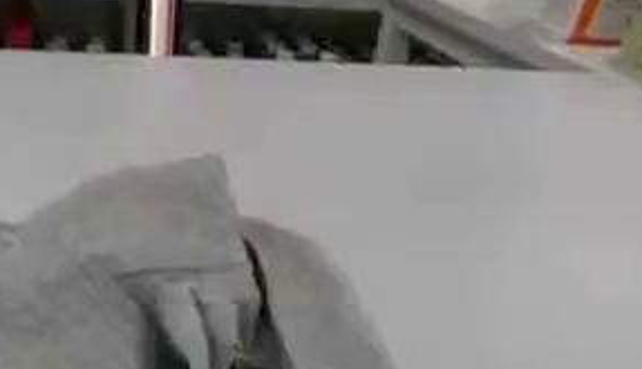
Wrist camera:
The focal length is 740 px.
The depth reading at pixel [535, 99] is fifty-nine centimetres.
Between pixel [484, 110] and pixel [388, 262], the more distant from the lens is pixel [484, 110].
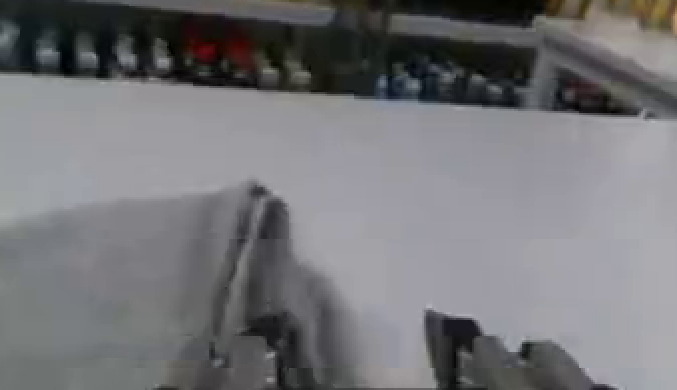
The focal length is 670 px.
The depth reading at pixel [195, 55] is one hundred thirty-two centimetres.
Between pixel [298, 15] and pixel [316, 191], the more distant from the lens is pixel [298, 15].
